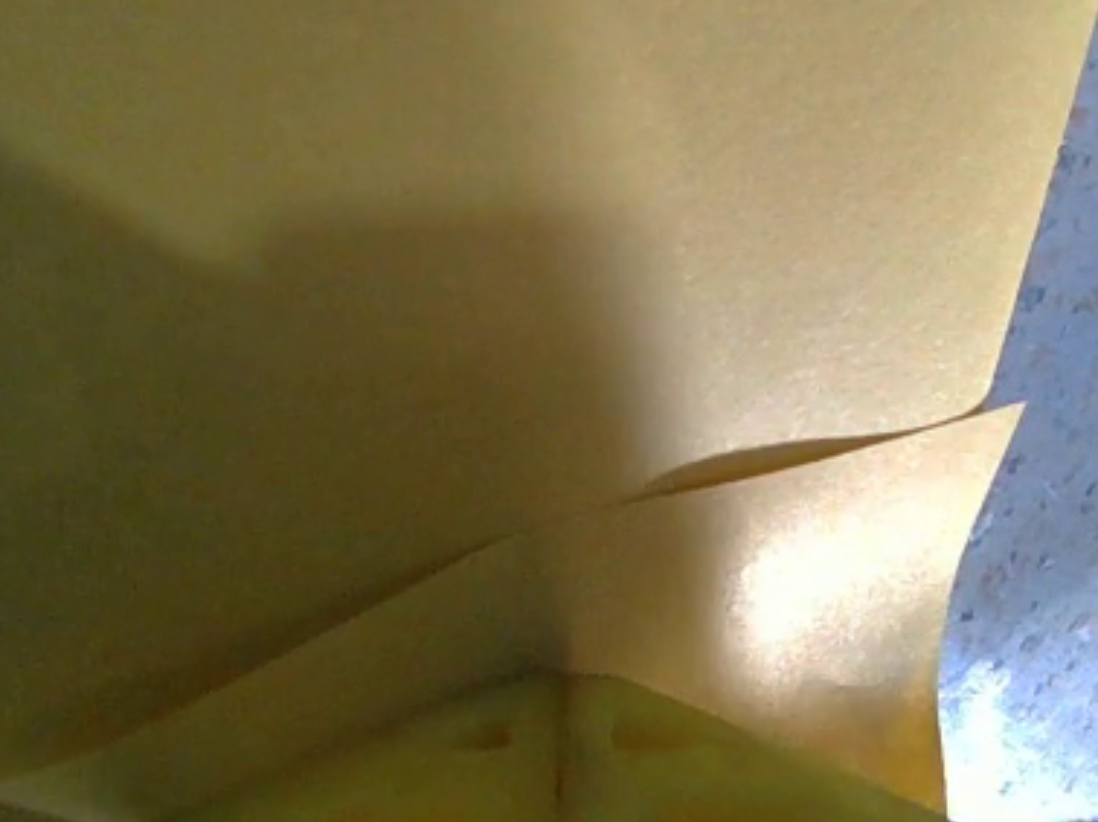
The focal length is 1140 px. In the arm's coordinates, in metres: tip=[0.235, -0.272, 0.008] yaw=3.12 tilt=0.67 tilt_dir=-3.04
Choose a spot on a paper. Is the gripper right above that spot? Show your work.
Paper: at (425, 4)
Where the gripper would land: (544, 726)
Error right in the image: about -0.009 m
Error up in the image: about 0.060 m
Image right, in the arm's axes = (cos(yaw), sin(yaw)) = (cos(3.12), sin(3.12)) = (-1.000, 0.022)
Image up, in the arm's axes = (-sin(yaw), cos(yaw)) = (-0.022, -1.000)
Move = error right * image right + error up * image up = -0.009 * (-1.000, 0.022) + 0.060 * (-0.022, -1.000) = (0.008, -0.060) m
Goal = tip + move = (0.235, -0.272) + (0.008, -0.060) = (0.243, -0.332) m
Length of the move = sqrt(0.008^2 + (-0.060)^2) = 0.061 m
Lined up (within 0.02 m)? 0.061 >= 0.02, so no
